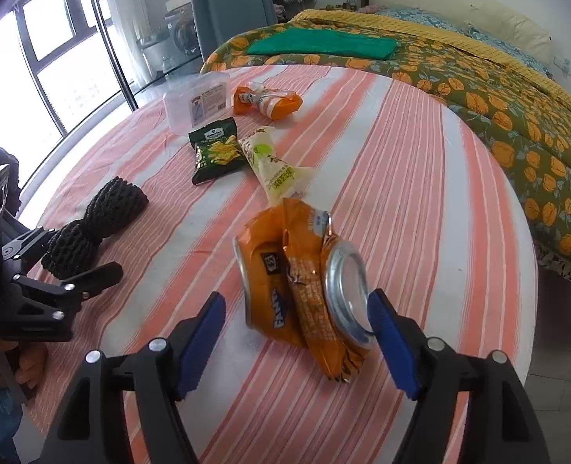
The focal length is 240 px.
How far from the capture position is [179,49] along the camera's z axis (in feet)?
5.77

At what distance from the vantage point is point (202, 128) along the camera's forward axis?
244mm

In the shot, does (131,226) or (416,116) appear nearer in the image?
(131,226)

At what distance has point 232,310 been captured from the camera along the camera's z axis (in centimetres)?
14.1

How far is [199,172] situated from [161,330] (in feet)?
0.45

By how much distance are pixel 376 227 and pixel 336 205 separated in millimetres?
35

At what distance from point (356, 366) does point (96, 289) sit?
0.571ft

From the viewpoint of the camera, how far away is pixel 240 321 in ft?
0.45

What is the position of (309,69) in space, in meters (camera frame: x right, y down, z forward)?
(0.040, -0.289, 0.356)

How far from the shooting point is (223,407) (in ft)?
0.35

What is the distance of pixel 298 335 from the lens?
111 millimetres

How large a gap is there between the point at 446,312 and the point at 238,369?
130mm

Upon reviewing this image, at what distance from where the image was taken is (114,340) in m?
0.13

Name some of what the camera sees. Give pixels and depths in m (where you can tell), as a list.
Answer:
- clear plastic box (197, 99)
- pale wrapper (275, 166): 0.171 m
- orange-and-white wrapper (267, 99): 0.236 m
- bed (491, 95)
- crushed orange soda can (287, 276): 0.112 m
- green snack bag (214, 150): 0.210 m

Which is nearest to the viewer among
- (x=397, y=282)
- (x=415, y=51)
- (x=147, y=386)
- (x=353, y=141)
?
(x=147, y=386)

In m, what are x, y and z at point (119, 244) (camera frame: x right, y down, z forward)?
(-0.153, 0.011, 0.183)

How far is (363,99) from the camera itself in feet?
0.90

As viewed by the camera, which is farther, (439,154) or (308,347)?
(439,154)
